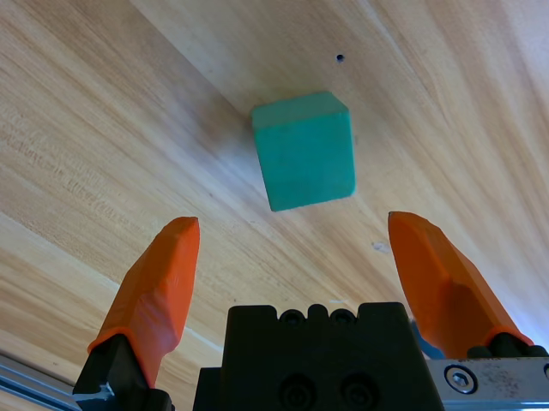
(1) The green cube — how wide is it in reality?
Solution: 4.0 centimetres
(2) How far back from the lens is the green cube?
Solution: 14.2 centimetres
